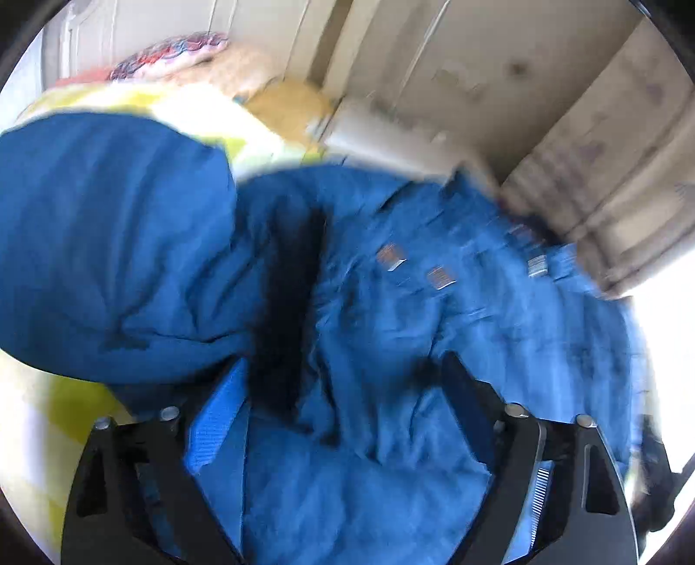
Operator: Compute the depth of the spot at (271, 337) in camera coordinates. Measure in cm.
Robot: 12.0 cm.
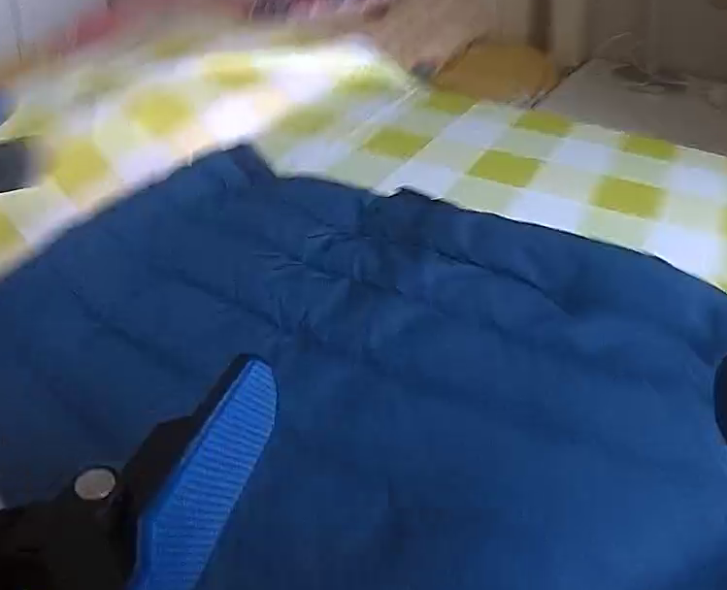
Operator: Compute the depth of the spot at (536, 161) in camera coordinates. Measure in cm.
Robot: 53.2 cm.
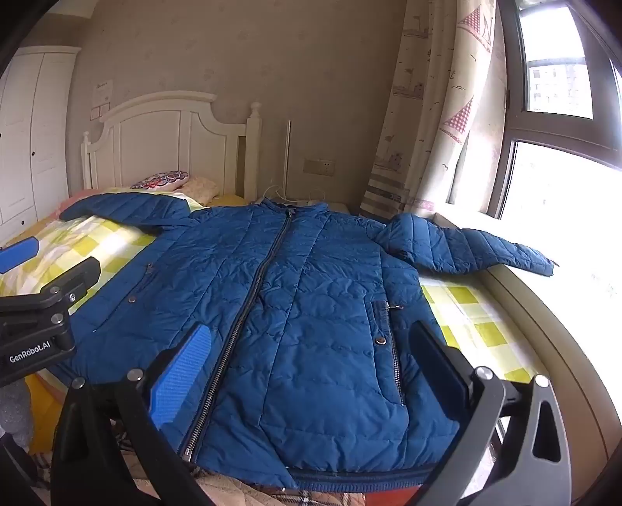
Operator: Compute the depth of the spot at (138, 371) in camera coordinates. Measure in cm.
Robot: 6.4 cm.
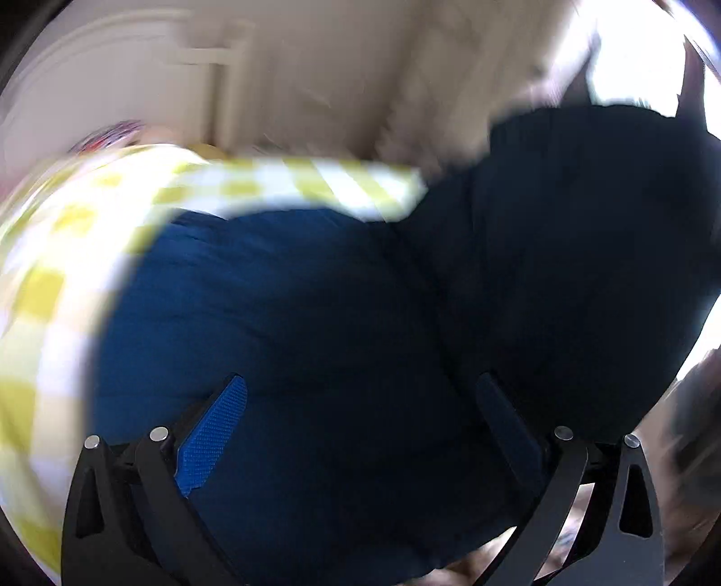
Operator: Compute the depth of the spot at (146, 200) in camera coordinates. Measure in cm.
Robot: 28.2 cm.
